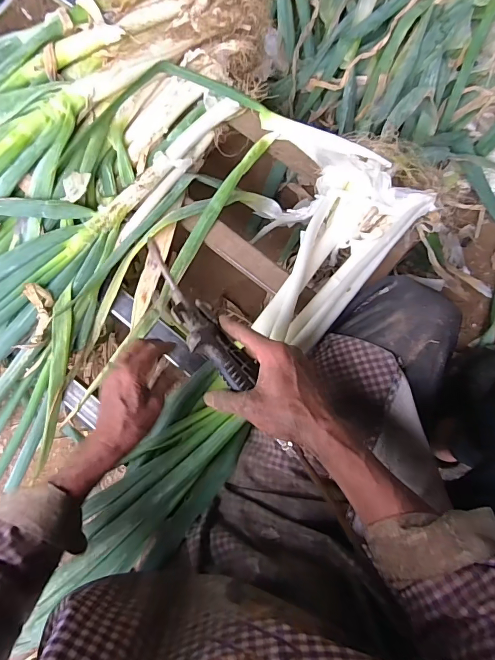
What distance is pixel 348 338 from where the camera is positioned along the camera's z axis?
0.489 meters

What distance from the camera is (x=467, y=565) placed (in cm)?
29.8

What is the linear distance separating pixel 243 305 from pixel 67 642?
2.257ft

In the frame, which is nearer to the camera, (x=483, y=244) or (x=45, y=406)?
(x=45, y=406)

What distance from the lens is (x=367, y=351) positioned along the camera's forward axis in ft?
1.542

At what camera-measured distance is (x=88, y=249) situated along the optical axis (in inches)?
21.78

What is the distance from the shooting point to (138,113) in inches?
23.36

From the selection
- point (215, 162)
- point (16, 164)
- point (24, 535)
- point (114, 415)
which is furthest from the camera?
point (215, 162)

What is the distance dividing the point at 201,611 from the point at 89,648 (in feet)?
0.303

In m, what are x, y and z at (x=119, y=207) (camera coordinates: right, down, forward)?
(-0.188, -0.178, 0.557)

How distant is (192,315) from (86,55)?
0.481 metres

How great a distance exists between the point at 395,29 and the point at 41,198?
0.746 metres

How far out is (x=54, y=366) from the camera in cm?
55.7

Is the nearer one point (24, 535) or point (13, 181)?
point (24, 535)

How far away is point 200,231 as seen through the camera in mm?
587

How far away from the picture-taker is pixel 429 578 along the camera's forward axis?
0.304m

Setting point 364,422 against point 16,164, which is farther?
point 16,164

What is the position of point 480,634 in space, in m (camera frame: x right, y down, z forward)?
(0.167, 0.220, 0.287)

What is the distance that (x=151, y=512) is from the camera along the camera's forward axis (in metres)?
0.453

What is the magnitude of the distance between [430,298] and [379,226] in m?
0.136

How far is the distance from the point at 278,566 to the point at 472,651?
0.514 ft

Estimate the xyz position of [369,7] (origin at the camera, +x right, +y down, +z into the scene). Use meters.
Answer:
(0.234, -0.623, 0.773)

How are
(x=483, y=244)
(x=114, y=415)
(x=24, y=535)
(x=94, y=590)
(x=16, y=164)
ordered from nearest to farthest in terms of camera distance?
(x=94, y=590) < (x=24, y=535) < (x=114, y=415) < (x=16, y=164) < (x=483, y=244)
